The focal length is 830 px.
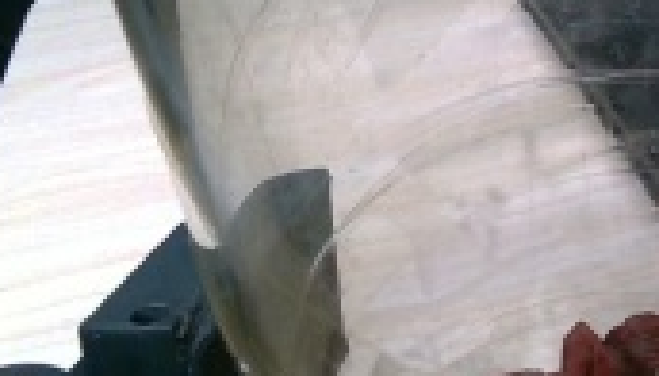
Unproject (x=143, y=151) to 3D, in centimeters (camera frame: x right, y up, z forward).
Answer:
(-6.4, 1.3, 31.9)

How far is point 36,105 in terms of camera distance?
1.196 ft

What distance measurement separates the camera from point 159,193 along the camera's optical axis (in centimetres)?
29.5

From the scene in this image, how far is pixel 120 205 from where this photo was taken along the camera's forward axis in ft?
0.966

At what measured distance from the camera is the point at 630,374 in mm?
59

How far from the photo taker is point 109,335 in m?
0.079

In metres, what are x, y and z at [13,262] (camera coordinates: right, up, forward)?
(-0.094, -0.023, 0.282)

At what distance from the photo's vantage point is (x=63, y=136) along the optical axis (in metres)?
0.339

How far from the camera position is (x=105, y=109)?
35.0 cm

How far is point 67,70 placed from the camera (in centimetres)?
38.5

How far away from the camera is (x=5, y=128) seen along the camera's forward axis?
353mm
